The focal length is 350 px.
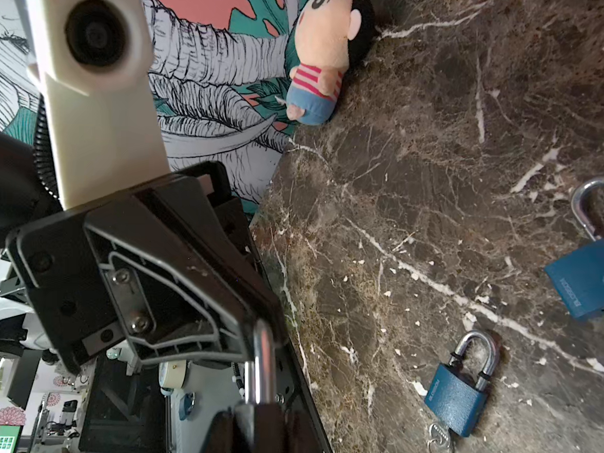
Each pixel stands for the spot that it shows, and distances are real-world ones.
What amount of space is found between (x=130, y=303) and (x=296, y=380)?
1.212ft

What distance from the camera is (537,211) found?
27.8 cm

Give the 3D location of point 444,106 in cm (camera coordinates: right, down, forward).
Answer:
(13.9, -11.3, 37.4)

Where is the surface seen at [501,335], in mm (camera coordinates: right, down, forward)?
(143, 76, 276)

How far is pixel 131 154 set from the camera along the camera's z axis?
14.4 centimetres

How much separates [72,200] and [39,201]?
5.8 cm

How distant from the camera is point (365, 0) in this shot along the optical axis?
0.469 m

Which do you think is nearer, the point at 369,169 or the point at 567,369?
the point at 567,369

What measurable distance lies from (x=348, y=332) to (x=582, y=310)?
220 millimetres

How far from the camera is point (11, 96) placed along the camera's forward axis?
50.9 cm

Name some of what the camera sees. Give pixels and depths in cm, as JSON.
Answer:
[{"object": "smaller key", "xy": [440, 440], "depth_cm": 28.8}, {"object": "open blue padlock", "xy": [596, 281], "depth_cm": 22.8}]

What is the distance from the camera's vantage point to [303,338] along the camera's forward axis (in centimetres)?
47.5

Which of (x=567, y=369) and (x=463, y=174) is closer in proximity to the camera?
(x=567, y=369)

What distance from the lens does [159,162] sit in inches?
6.17

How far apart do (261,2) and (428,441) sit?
2.018 feet

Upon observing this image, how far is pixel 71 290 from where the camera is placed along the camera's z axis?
0.127 metres

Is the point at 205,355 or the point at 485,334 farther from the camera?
the point at 485,334

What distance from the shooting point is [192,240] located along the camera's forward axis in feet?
0.384
